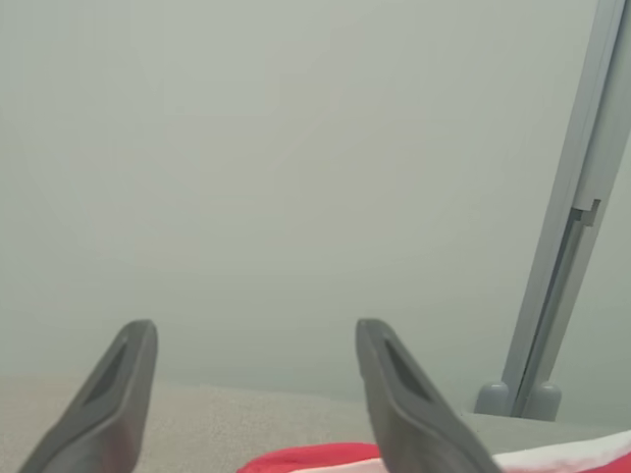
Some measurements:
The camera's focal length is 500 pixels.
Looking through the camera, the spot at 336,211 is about 25.1 inches away.
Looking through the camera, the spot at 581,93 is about 24.8 inches away.
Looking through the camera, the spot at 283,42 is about 23.5 inches away.
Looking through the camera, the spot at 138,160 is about 24.2 inches away.
